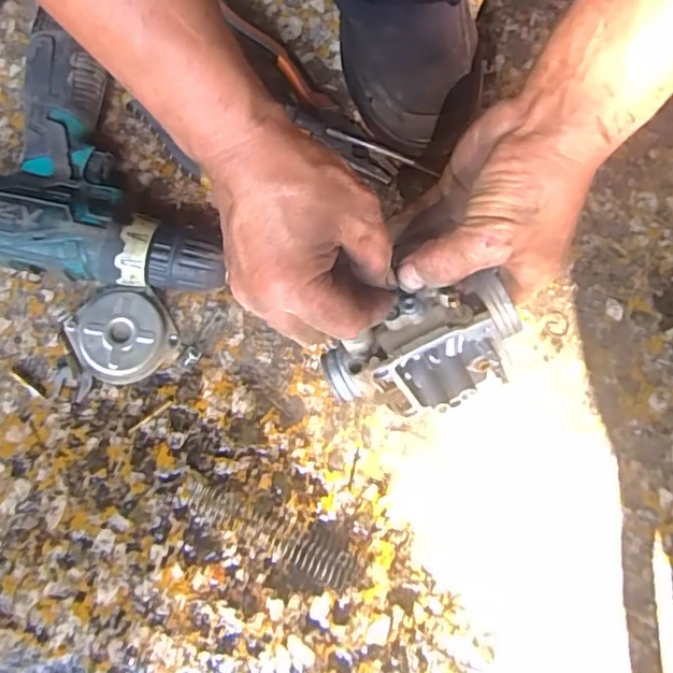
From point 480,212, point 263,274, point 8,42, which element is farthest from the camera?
point 8,42

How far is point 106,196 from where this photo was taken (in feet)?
1.192

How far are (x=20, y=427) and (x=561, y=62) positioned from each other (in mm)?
371

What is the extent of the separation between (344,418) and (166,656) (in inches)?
6.58

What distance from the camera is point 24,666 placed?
370 millimetres

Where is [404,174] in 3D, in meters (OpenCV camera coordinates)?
(0.047, -0.121, 0.434)

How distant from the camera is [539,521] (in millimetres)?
419

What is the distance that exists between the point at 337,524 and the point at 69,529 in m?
0.161

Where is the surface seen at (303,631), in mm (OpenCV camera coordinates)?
(-23, 163, 392)

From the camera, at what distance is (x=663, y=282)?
0.450m

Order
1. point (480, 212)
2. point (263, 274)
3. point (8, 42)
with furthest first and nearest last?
point (8, 42)
point (480, 212)
point (263, 274)

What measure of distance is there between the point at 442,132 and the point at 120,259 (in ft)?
0.751

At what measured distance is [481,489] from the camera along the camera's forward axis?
41.7cm

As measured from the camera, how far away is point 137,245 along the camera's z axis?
1.161 ft

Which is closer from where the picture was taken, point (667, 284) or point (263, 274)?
point (263, 274)

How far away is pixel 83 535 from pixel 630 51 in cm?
39.1

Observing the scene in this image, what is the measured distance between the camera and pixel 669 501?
1.409 ft

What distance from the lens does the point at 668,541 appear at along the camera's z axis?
1.400 feet

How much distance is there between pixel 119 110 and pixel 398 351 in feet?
0.877

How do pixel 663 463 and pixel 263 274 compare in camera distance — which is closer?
pixel 263 274

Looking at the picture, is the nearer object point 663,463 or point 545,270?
point 545,270

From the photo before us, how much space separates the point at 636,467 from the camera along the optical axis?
0.430 metres

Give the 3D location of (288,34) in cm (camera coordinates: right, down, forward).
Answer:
(-3.8, -23.7, 43.7)
